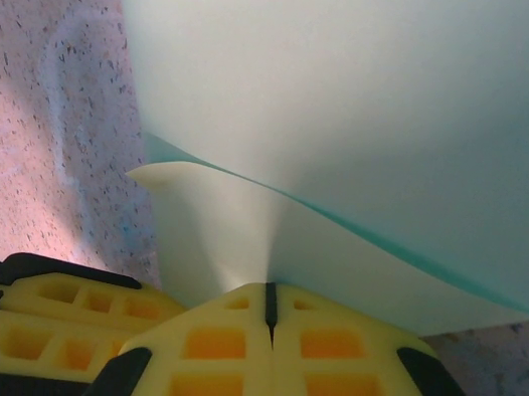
Estimate the gripper-frame move that brings the fingertips to the paper at (367, 64).
(1) 0.6 inches right, 2.3 inches up and 0.2 inches back
(2) 0.6 inches right, 2.3 inches down and 0.2 inches back
-> 1
